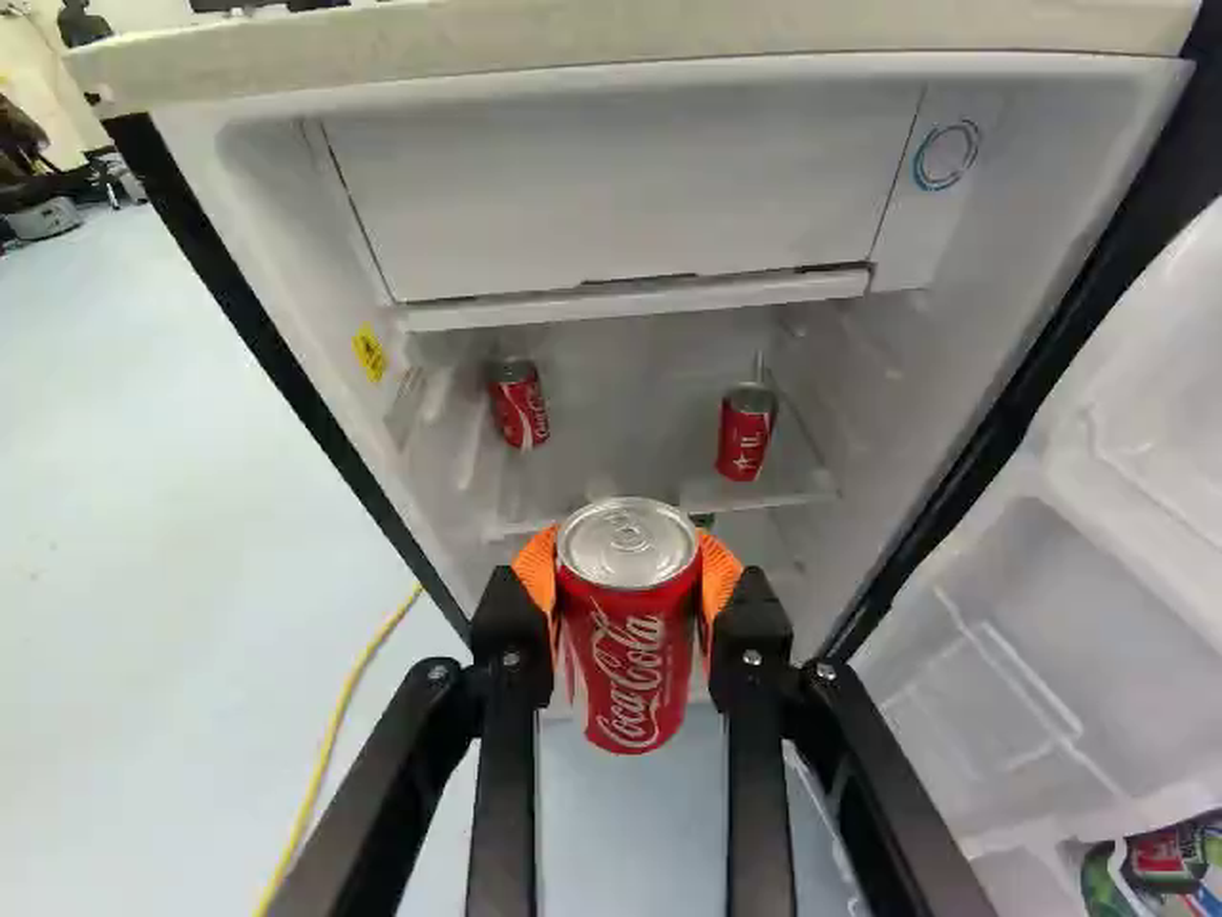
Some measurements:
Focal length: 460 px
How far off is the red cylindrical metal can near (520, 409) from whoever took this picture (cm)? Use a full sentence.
The distance from the camera to the red cylindrical metal can near (520, 409) is 53.2cm.

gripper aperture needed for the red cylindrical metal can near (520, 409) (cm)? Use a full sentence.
Width-wise, the red cylindrical metal can near (520, 409) comes in at 5.7cm.

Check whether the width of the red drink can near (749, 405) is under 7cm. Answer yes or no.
yes

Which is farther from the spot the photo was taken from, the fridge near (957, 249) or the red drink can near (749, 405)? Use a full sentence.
Of the fridge near (957, 249) and the red drink can near (749, 405), the one farther from the camera is the red drink can.

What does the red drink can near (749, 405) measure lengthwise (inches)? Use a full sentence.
Judging from the image, the red drink can near (749, 405) is about 4.3in long.

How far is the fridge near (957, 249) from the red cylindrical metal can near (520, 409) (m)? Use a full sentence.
The straight-line distance between the fridge near (957, 249) and the red cylindrical metal can near (520, 409) is 0.424m.

